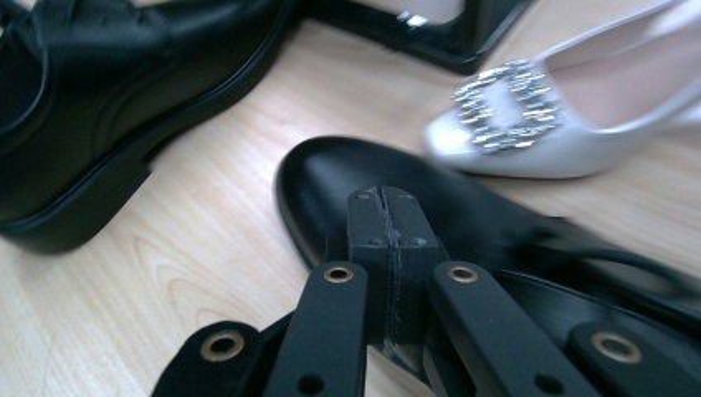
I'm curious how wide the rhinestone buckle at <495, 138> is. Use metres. 0.043
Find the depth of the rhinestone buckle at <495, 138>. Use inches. 7.4
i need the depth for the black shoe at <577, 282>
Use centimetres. 10.7
